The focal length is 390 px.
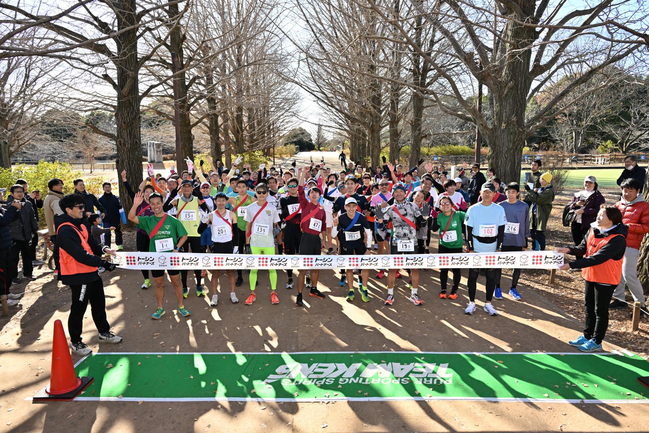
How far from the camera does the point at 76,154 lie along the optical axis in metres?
45.2

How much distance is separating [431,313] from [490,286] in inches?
42.5

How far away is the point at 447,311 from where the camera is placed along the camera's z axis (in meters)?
6.85

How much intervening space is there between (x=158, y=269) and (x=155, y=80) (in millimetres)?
12954

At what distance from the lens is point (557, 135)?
125 ft

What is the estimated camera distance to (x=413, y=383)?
15.6ft

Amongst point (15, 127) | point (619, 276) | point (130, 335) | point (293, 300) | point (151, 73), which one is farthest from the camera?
point (15, 127)

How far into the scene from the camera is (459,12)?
9711 mm

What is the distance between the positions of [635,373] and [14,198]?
10837 mm

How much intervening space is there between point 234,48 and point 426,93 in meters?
9.98

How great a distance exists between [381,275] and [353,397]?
4.44m

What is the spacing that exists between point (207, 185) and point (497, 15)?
21.8 ft

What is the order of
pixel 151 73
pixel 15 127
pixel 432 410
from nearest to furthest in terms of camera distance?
pixel 432 410 < pixel 151 73 < pixel 15 127

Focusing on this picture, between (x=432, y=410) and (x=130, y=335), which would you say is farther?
(x=130, y=335)

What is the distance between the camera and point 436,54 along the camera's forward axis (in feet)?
49.3

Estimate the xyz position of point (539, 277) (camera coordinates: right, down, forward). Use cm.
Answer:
(468, 132, 853)

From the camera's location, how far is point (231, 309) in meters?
7.03

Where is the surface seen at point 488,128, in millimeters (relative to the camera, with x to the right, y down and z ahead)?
(4648, -2495, 11086)

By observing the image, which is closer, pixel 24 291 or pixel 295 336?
pixel 295 336

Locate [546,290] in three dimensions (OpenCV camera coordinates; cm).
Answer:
(441, 147, 779)

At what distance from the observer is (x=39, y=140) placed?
27.7 m

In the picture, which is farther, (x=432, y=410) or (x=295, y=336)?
(x=295, y=336)

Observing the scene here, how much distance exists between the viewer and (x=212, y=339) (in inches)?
234
